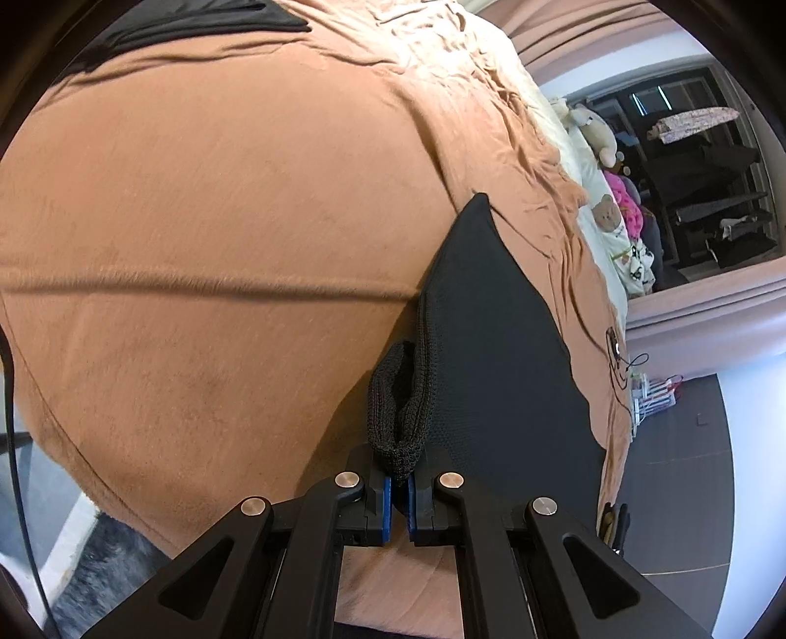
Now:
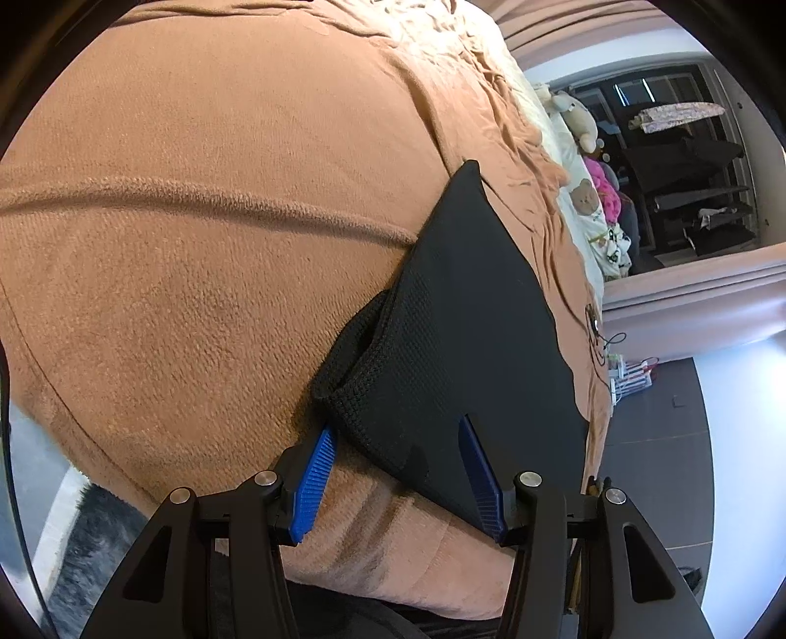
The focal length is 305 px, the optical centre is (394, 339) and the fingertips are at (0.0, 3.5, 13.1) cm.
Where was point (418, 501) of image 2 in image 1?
[404, 548]
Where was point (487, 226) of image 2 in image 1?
[496, 264]
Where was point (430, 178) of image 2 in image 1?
[433, 219]
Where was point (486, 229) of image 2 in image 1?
[495, 267]
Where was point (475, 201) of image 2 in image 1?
[484, 238]
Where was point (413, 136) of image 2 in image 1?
[416, 174]
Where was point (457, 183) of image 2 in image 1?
[464, 220]
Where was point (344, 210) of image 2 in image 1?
[333, 275]
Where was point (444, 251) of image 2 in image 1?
[450, 298]
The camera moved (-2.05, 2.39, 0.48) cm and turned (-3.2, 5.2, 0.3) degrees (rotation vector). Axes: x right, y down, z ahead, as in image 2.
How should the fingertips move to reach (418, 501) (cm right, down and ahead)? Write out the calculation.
Same point in image 1: (404, 548)
Lens distortion: significant, but it mostly cancels in the depth
Corrected for the turn = (404, 548) rotated by (3.2, -5.2, -0.3) degrees = (377, 524)
Disparity in x = 377 - 418 = -41 px
Pixels from centre = 377 - 394 = -17 px
Depth = (focal length × move right - pixels from centre × move ahead) / disparity = (305 × (-2.05) - (-17) × 0.48) / (-41) = (-625.25 - (-8.16)) / (-41) = -617.09 / (-41) = 15.1 cm
Right of the camera ≈ 1.3 cm
Down from the camera ≈ 9.0 cm
From the fingertips = (right, down, depth) - fingertips = (1.3, 9.0, 15.1) - (0.0, 3.5, 13.1) = (1.3, 5.5, 2.0) cm
Between the fingers? no
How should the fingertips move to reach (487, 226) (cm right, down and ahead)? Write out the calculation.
Same point in image 1: (496, 264)
Lens distortion: too large to triangulate
Depth ≈ 27.6 cm
Right of the camera ≈ 9.1 cm
Down from the camera ≈ -11.1 cm
From the fingertips = (right, down, depth) - fingertips = (9.1, -11.1, 27.6) - (0.0, 3.5, 13.1) = (9.1, -14.6, 14.5) cm
Between the fingers? no
